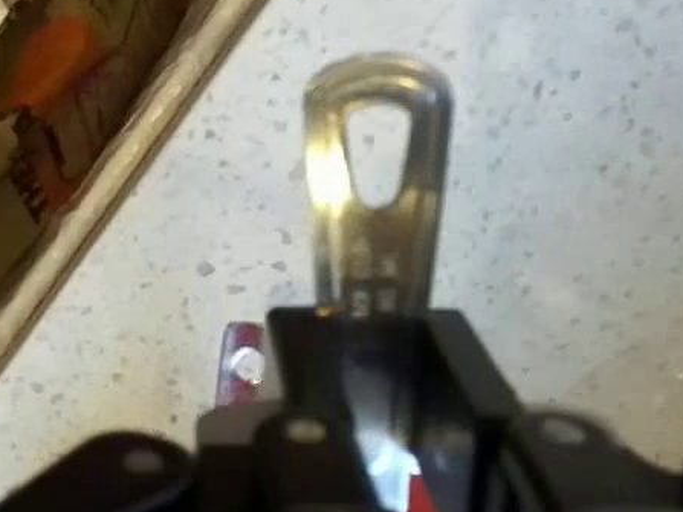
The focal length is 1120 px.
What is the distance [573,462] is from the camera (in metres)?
0.13

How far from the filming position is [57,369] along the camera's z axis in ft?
1.04

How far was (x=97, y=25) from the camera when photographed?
531 millimetres

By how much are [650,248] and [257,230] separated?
0.11 m

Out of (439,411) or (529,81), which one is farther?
(529,81)

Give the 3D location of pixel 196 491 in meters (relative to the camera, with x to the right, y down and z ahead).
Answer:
(-0.016, 0.026, 0.123)

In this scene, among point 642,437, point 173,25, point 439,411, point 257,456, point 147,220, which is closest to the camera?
point 257,456

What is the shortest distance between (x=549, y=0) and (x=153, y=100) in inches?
9.89

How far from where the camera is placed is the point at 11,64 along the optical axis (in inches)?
20.42

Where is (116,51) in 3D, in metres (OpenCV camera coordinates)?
(-0.114, -0.104, 0.559)

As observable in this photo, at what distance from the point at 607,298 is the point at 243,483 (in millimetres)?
225

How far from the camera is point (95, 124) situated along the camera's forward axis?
0.57 metres

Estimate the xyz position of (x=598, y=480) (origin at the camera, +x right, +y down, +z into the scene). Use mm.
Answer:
(27, 24, 126)

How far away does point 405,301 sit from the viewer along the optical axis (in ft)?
0.59

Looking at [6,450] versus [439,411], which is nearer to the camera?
[439,411]

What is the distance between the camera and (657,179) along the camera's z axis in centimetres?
32.4

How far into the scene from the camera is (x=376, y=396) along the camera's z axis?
17.0 cm

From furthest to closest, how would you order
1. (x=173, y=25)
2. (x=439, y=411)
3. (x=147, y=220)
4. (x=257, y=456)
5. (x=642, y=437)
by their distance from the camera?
(x=173, y=25) → (x=642, y=437) → (x=147, y=220) → (x=439, y=411) → (x=257, y=456)

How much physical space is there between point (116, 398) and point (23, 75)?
0.24m

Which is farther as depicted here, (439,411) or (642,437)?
(642,437)

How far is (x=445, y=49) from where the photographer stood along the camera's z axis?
306 millimetres

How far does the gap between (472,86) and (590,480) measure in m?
0.20

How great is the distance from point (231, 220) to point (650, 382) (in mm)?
130
